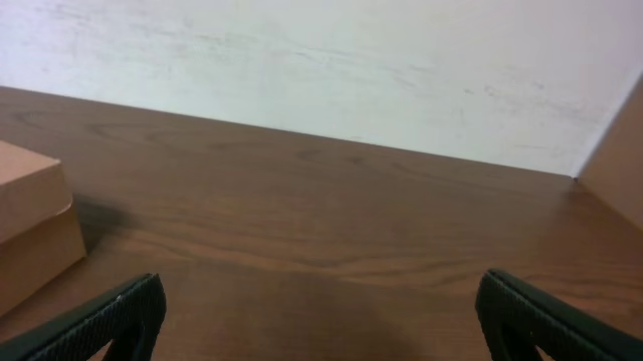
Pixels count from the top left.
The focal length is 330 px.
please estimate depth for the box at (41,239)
247 mm or so.

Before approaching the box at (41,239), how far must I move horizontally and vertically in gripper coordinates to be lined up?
Move the gripper 213 mm left and 73 mm down.

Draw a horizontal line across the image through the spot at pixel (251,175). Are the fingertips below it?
Yes.

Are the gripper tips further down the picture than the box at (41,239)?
Yes.

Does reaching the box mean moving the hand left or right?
Left.

